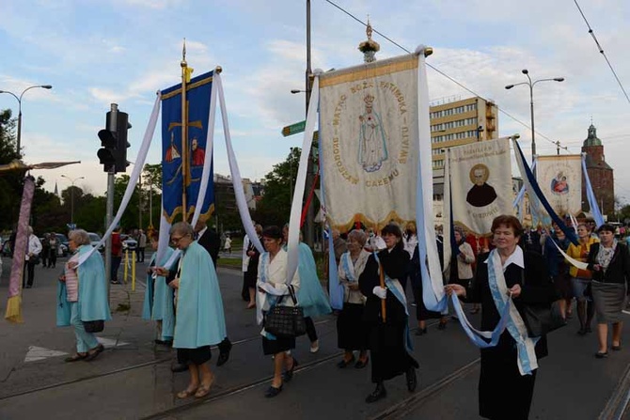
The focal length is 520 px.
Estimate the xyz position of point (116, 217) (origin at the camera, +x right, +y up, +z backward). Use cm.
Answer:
(-256, -10, -673)

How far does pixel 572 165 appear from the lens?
13.9m

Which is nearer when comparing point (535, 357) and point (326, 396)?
point (535, 357)

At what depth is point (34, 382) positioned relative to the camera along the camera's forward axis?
5.70 metres

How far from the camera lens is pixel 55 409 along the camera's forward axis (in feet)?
16.0

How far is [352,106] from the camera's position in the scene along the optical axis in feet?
18.9

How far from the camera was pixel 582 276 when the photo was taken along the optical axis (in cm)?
806

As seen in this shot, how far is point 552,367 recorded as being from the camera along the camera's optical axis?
6254 mm

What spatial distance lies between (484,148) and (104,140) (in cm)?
706

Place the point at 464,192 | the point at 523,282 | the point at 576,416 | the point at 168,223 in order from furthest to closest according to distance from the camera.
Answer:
the point at 464,192
the point at 168,223
the point at 576,416
the point at 523,282

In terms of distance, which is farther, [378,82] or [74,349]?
[74,349]

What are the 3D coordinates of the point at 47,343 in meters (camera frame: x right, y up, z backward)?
(-3.89, -1.94, -7.61)

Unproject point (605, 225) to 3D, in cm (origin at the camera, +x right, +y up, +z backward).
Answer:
(386, -21, -697)

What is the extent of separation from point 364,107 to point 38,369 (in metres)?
4.91

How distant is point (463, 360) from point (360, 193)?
2701 mm

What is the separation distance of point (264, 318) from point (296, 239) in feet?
3.21

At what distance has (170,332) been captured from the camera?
6473 millimetres

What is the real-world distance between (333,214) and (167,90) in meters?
3.25

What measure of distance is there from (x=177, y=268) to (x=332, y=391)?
2.42m

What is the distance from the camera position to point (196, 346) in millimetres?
5102

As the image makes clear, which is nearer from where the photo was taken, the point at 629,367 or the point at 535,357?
the point at 535,357

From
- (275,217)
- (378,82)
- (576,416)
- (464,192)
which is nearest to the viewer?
(576,416)

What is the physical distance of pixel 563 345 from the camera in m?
7.50
